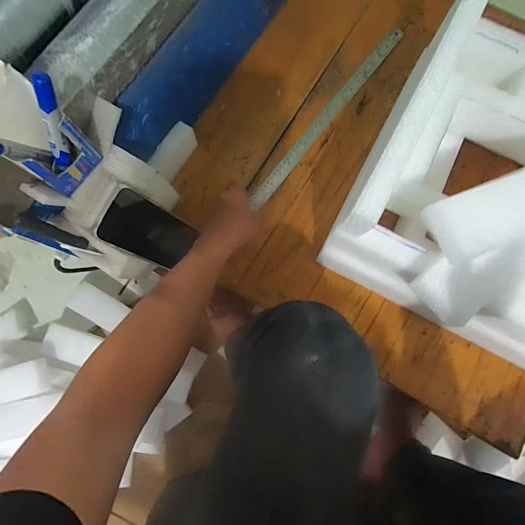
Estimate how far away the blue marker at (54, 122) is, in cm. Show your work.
Edges: (39, 71), (64, 170)
Real span across the line of sight ≈ 10.5 cm
Span in pixels = sqrt((64 - 39)^2 + (170 - 71)^2) = 102 px
Focal length ≈ 320 px
Distance from the camera = focal length * real span / span in pixels = 320 * 10.5 / 102 = 32.9 cm
